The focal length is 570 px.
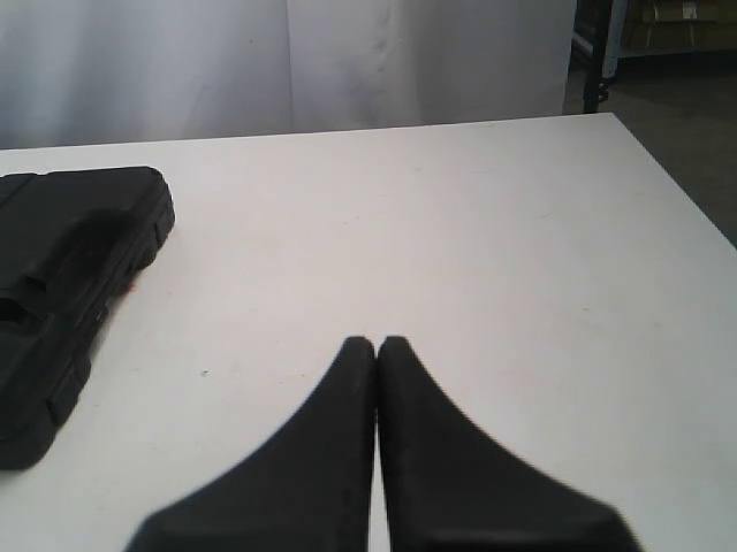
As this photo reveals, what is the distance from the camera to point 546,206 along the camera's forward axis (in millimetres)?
506

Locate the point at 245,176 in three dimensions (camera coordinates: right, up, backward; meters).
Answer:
(-0.126, 0.079, -0.592)

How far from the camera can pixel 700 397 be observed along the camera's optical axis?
1.075ft

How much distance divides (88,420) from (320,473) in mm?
327

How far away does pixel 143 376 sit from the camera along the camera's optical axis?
1.207 feet

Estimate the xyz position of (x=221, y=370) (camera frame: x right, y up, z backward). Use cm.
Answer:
(-9.4, -7.7, -36.8)

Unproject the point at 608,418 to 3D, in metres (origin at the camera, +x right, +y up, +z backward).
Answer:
(0.135, -0.093, -0.320)

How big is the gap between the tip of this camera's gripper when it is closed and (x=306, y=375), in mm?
246

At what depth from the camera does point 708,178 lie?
1818mm

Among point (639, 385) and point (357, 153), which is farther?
point (357, 153)

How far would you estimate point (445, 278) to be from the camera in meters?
0.430

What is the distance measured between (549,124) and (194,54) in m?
0.469

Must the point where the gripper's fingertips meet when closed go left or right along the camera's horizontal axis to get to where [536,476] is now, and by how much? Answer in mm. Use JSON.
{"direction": "right", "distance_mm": 18}

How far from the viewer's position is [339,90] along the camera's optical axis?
0.785m

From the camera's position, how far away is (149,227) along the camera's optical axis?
18.16 inches

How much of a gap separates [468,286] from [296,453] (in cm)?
35.8

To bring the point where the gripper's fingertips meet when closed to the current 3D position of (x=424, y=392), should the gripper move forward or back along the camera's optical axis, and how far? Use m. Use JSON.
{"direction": "back", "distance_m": 0.029}

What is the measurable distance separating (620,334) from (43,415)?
1.142 ft

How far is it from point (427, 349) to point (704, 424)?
6.24 inches

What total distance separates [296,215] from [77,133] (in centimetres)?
48.4

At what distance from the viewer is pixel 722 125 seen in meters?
2.130

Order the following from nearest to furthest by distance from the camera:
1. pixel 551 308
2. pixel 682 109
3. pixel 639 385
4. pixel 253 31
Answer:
pixel 639 385 → pixel 551 308 → pixel 253 31 → pixel 682 109

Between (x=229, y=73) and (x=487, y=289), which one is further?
(x=229, y=73)

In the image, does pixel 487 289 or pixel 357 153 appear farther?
pixel 357 153

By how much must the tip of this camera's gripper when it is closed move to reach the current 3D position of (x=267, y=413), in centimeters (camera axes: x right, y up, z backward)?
(-6.0, -6.2, -21.7)

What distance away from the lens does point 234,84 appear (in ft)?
2.564

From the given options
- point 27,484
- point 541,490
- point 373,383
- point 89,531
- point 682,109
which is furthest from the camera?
point 682,109
